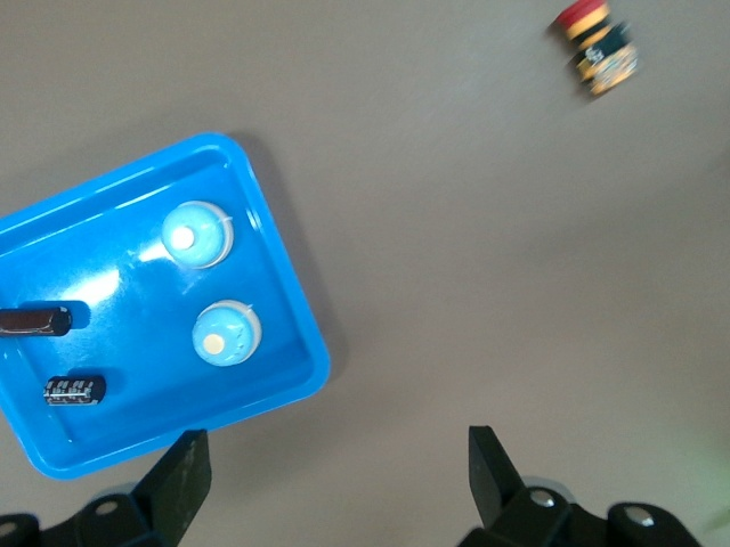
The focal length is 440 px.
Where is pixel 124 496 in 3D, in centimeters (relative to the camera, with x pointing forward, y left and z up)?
(10.9, 6.1, -5.5)

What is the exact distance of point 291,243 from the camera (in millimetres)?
434

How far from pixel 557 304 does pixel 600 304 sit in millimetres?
43

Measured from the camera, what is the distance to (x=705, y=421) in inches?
17.70

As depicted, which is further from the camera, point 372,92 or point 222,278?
point 222,278

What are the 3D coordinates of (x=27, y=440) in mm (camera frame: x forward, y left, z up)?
(439, 341, -166)

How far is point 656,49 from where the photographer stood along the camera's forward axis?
1.292ft

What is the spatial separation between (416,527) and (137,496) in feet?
1.452

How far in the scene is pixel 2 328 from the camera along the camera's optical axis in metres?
0.420

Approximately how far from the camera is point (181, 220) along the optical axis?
39.2cm

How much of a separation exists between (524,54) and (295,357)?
36.0 centimetres

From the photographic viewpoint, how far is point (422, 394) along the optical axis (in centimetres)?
45.5

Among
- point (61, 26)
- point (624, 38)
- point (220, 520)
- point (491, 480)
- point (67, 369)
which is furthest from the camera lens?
point (220, 520)

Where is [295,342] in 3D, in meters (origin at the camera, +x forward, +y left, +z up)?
(0.446, 0.072, -0.068)

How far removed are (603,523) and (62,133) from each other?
0.513 metres

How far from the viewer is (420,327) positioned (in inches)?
17.44

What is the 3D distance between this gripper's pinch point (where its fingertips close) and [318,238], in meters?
0.287

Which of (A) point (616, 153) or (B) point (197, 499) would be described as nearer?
(B) point (197, 499)

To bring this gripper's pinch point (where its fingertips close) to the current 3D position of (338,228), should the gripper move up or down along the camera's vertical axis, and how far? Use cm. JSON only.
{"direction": "up", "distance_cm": 10.5}

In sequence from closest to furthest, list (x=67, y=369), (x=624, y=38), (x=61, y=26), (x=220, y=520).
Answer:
1. (x=624, y=38)
2. (x=61, y=26)
3. (x=67, y=369)
4. (x=220, y=520)

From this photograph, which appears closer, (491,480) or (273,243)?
(491,480)

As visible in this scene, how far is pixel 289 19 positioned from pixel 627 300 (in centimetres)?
41.9

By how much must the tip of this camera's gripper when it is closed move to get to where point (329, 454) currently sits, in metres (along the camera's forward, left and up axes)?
(0.305, 0.030, -0.131)

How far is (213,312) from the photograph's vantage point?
0.414 meters

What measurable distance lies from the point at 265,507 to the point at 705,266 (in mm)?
517

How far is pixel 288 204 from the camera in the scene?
427 mm

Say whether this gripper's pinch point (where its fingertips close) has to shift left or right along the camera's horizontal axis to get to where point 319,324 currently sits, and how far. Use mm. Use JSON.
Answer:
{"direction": "left", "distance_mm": 37}
